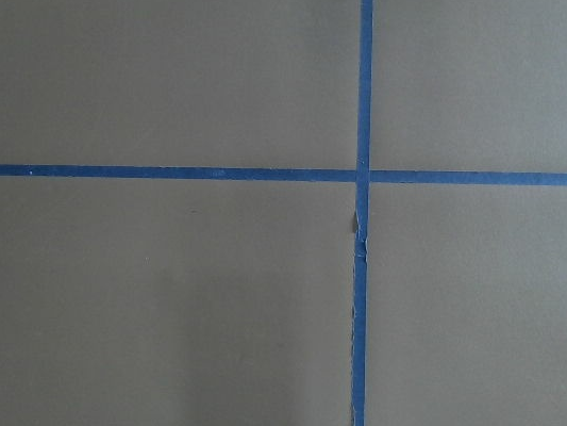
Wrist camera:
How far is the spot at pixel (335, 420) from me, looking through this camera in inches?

The depth is 15.1 inches.

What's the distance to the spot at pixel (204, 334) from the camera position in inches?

15.8 inches.

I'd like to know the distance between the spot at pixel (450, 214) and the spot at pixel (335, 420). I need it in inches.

Looks like 7.3 inches.

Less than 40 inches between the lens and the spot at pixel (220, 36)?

yes

